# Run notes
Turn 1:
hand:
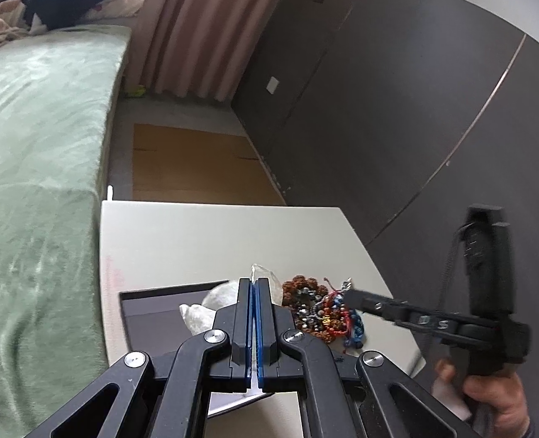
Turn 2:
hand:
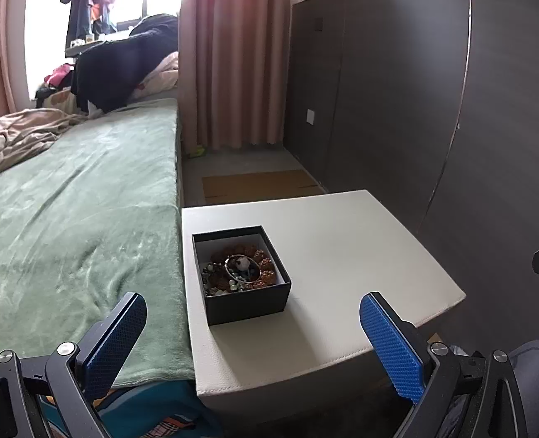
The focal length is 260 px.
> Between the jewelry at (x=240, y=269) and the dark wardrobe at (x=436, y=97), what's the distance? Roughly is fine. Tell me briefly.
approx 33 in
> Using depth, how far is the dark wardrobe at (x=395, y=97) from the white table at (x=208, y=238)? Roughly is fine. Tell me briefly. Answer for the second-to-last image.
Approximately 32 in.
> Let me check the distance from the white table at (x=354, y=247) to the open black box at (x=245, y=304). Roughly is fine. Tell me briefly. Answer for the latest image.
approx 10 in
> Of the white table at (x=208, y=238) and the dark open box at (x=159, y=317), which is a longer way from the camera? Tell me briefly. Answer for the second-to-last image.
The white table is more distant.
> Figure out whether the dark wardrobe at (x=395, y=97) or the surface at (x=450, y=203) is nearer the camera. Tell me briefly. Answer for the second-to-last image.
That's the surface at (x=450, y=203).
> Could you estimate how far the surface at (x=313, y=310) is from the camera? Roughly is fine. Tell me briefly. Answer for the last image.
That's 13 in.
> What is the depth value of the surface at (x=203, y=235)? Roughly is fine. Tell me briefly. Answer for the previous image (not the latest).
I'd say 13 in.
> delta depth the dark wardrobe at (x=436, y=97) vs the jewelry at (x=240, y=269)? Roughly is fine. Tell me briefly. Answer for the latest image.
Just about 12 in.
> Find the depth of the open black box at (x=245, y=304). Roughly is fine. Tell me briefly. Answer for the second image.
The depth is 11 in.
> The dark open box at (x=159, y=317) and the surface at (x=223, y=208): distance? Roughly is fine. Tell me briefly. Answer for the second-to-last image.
About 8 in apart.
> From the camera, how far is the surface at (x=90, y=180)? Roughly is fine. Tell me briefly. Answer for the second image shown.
It's 23 in away.
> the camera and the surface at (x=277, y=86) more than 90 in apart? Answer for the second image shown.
no
